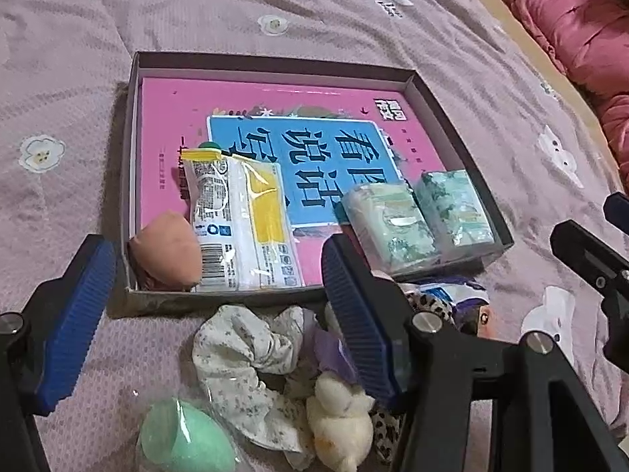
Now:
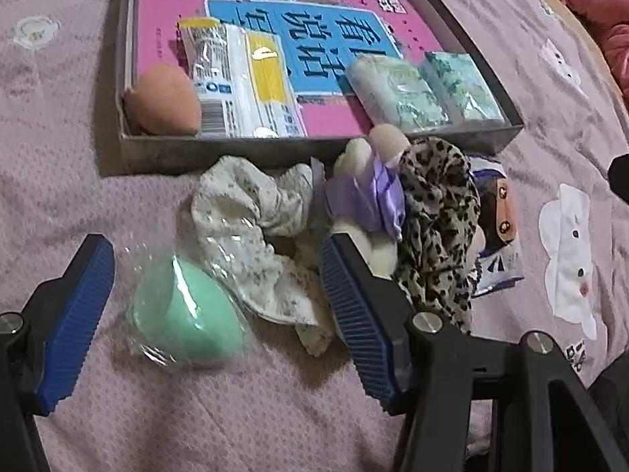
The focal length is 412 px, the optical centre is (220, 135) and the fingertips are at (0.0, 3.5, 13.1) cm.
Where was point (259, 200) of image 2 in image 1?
[253, 346]
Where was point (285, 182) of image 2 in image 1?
[278, 325]
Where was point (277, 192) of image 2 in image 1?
[270, 338]
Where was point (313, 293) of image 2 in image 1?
[299, 423]
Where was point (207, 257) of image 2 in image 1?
[206, 395]
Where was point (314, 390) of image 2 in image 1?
out of view
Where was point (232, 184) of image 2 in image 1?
[229, 332]
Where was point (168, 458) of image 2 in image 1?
out of view
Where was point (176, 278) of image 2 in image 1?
[179, 417]
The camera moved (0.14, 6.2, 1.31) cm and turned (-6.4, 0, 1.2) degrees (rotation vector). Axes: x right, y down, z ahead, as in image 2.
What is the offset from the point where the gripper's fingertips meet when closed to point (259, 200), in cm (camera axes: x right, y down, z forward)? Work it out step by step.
In image 1: (253, 346)
Lens distortion: too large to triangulate
Depth by eye: about 21.2 cm
Right of the camera = (x - centre x) * depth / focal length = (259 - 220) * 21.2 / 412 = 2.0 cm
Down from the camera = (y - centre y) * depth / focal length = (200 - 135) * 21.2 / 412 = 3.3 cm
From the fingertips = (right, down, depth) - fingertips = (2.0, 3.3, 21.2) - (0.0, 3.5, 13.1) = (2.0, -0.2, 8.1) cm
Between the fingers? no
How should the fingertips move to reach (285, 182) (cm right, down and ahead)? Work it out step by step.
In image 1: (278, 325)
Lens distortion: too large to triangulate
Depth by eye: about 22.7 cm
Right of the camera = (x - centre x) * depth / focal length = (285 - 220) * 22.7 / 412 = 3.6 cm
Down from the camera = (y - centre y) * depth / focal length = (182 - 135) * 22.7 / 412 = 2.6 cm
From the fingertips = (right, down, depth) - fingertips = (3.6, 2.6, 22.7) - (0.0, 3.5, 13.1) = (3.6, -0.9, 9.6) cm
Between the fingers? no
